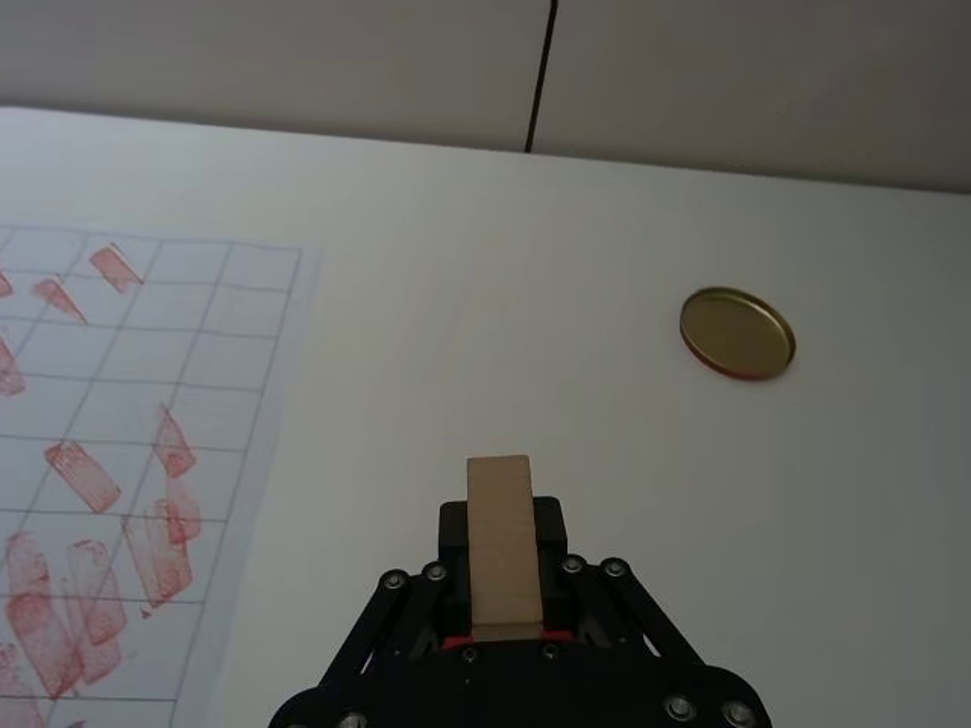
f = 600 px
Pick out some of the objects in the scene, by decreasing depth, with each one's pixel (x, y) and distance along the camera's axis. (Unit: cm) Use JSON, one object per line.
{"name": "gold jar lid", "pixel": [735, 332], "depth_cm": 33.7}
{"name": "white grid paper", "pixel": [102, 331], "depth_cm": 29.3}

